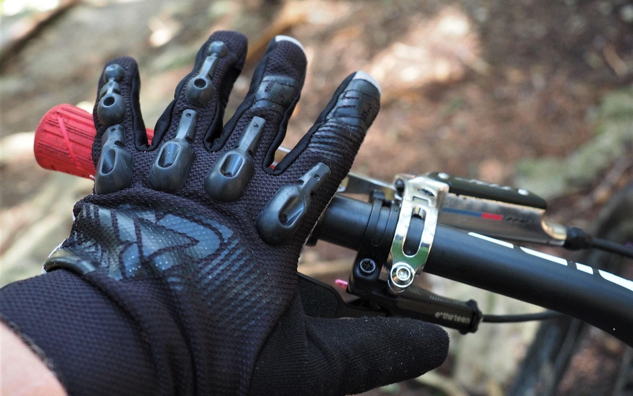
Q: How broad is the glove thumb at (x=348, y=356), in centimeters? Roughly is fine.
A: 3 cm
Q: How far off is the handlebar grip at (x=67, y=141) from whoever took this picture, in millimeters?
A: 316 mm
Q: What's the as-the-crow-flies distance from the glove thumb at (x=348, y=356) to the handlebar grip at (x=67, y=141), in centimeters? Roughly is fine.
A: 17 cm
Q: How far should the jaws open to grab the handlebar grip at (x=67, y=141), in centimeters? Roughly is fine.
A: 3 cm
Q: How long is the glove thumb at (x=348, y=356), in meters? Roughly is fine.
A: 0.08 m
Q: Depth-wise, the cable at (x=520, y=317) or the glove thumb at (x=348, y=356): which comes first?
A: the glove thumb
